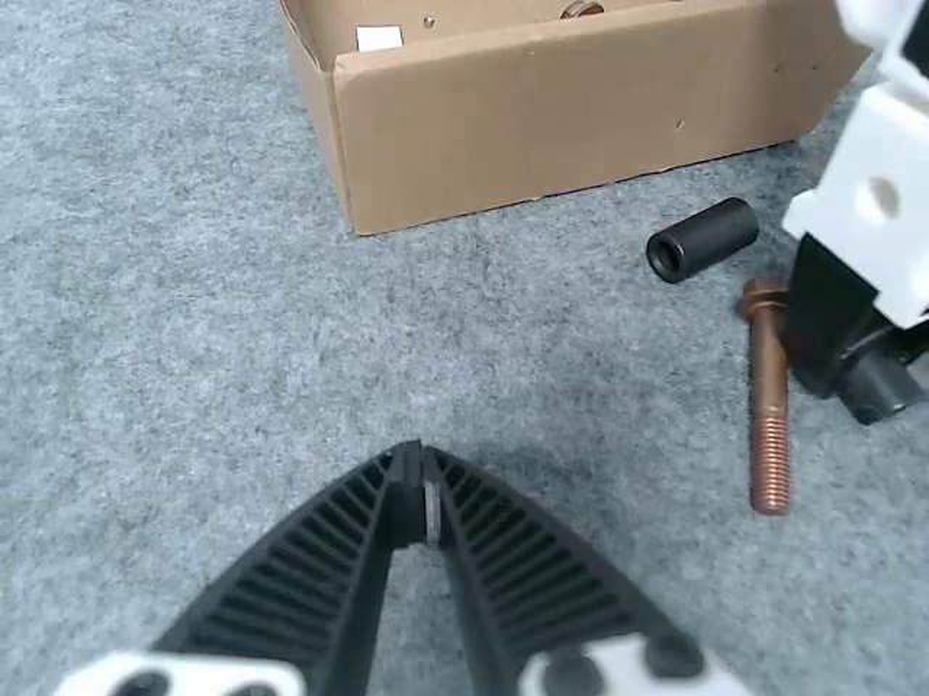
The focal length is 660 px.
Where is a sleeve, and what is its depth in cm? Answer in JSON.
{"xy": [701, 241], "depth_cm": 21.0}
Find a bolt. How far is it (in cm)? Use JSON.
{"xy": [767, 398], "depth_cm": 19.0}
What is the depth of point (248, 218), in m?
0.22
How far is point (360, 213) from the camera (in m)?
0.21
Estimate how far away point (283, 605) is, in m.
0.09
